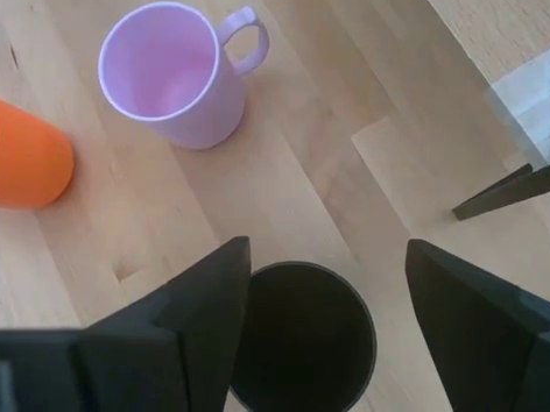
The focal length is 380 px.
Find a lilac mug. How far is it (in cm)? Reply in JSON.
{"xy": [169, 76], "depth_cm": 32.1}
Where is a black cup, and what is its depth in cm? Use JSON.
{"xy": [319, 381], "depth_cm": 19.2}
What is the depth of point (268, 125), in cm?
32.8
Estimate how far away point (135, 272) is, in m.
0.323
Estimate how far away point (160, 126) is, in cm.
25.9
